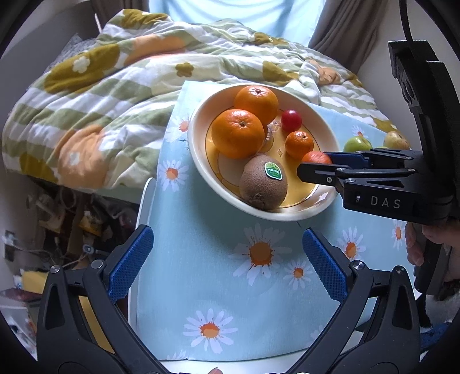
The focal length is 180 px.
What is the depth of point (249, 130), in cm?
17.5
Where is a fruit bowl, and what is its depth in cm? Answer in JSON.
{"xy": [305, 200], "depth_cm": 19.3}
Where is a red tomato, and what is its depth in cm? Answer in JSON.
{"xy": [291, 120], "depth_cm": 22.4}
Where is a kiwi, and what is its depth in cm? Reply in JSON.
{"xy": [262, 191], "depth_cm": 15.2}
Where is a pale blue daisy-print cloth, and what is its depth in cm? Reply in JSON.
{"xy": [214, 299], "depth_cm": 14.3}
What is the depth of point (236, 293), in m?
0.148
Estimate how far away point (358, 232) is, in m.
0.194
